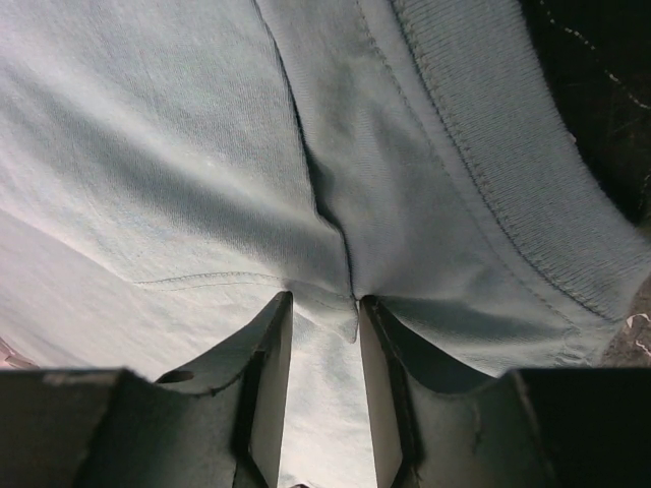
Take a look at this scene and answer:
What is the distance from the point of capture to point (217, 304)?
19.6cm

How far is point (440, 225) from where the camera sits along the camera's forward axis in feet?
0.36

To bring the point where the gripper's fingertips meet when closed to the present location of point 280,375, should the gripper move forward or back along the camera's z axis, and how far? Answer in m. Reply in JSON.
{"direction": "back", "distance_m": 0.040}

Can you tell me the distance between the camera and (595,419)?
3.2 cm

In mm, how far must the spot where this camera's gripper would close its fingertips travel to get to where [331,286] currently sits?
12

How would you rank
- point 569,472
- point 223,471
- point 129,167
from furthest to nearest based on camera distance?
point 129,167 → point 223,471 → point 569,472

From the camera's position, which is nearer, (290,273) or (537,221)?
(537,221)

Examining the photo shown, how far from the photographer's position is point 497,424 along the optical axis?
3.6 cm

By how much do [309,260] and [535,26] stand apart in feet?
0.29

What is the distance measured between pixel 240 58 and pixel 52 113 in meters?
0.09

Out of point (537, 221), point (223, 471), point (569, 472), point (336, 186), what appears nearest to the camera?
point (569, 472)

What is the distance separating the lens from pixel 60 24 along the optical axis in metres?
0.12

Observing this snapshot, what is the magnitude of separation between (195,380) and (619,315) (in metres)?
0.10

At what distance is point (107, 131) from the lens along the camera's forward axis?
137 millimetres

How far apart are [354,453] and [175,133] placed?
0.23 meters

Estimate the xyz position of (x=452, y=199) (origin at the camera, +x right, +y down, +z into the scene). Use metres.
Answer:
(0.032, -0.013, 0.103)

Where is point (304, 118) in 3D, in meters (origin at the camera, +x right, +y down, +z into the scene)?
(-0.007, -0.034, 0.105)

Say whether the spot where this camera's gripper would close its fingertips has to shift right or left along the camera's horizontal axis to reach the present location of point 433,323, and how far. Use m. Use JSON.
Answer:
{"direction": "right", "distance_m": 0.037}

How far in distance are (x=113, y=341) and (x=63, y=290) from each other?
0.06 m

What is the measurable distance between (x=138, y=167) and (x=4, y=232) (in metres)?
0.19

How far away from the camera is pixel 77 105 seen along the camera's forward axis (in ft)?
0.44

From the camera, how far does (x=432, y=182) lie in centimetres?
10.2

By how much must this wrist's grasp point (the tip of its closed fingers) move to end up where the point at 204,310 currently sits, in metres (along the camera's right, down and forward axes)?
(-0.064, 0.014, 0.062)

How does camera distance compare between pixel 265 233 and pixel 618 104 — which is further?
pixel 265 233

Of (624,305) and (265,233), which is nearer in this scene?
(624,305)

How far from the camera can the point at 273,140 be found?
0.11m

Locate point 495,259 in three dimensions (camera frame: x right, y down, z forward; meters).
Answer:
(0.045, 0.003, 0.108)
